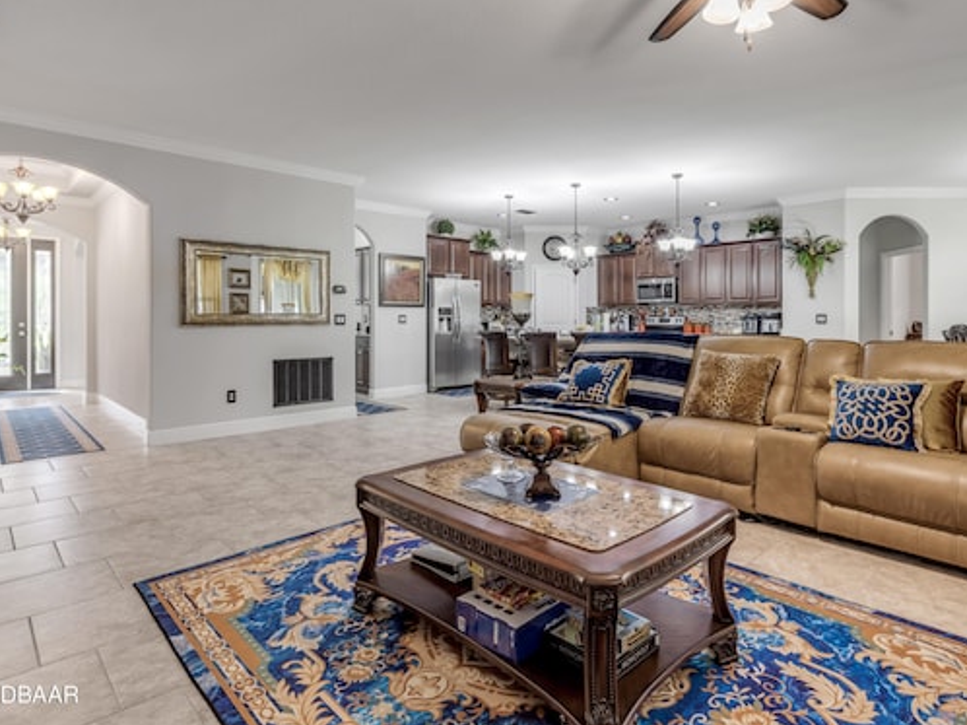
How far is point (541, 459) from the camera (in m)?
2.00
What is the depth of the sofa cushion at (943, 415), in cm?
278.5
